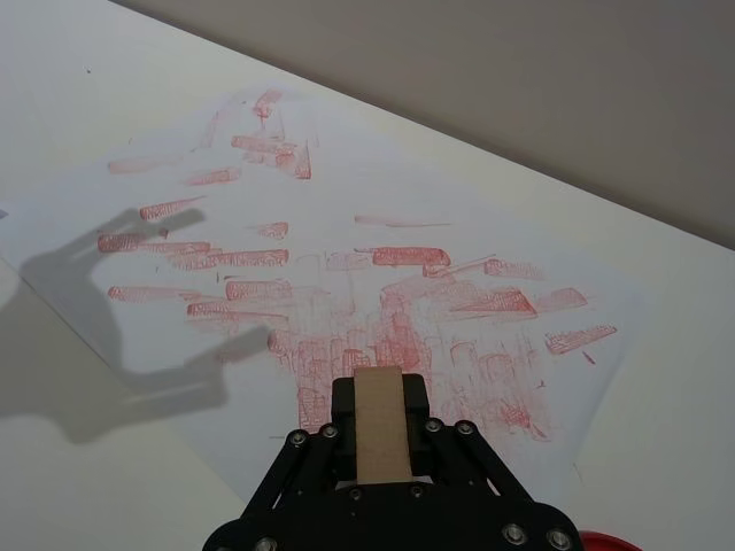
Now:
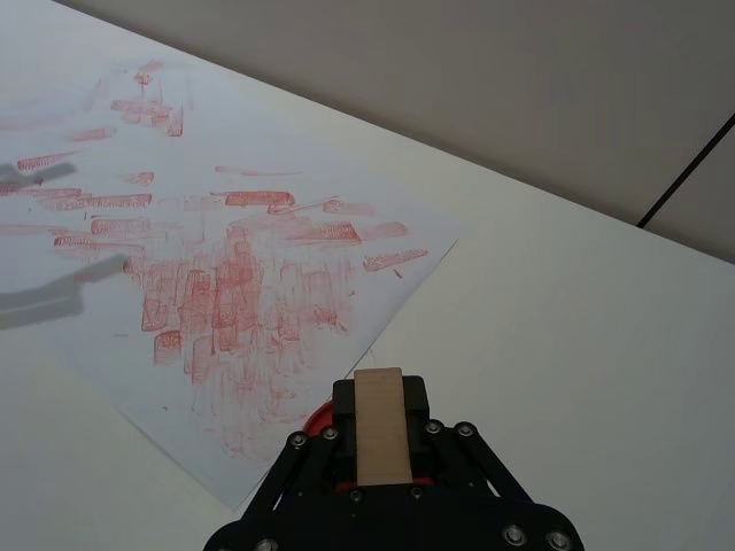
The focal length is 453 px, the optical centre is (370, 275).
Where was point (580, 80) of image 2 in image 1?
out of view
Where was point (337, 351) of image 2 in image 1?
[536, 465]
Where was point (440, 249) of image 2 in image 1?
[630, 325]
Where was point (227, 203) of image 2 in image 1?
[375, 263]
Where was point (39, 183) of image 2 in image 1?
[164, 235]
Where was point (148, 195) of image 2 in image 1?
[285, 251]
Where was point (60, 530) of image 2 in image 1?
out of view
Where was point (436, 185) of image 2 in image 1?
[607, 241]
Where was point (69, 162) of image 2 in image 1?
[194, 210]
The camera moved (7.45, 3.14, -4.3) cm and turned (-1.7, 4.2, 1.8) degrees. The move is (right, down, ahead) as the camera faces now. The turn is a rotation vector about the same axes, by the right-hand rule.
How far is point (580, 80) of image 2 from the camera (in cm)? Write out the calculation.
Match in image 1: out of view, so can't triangulate
Depth ≈ 29.0 cm
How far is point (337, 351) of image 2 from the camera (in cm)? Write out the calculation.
Match in image 1: (536, 465)
Lens distortion: small
Corrected for the turn = (536, 465) rotated by (1.7, -4.2, -1.8) degrees = (503, 440)
Disparity in x = 503 - 337 = 166 px
Pixels from centre = 503 - 370 = 133 px
Depth = (focal length * move right - pixels from centre * move ahead) / disparity = (453 * 7.45 - 133 * (-4.3)) / 166 = (3374.85 - (-571.9)) / 166 = 3946.75 / 166 = 23.8 cm
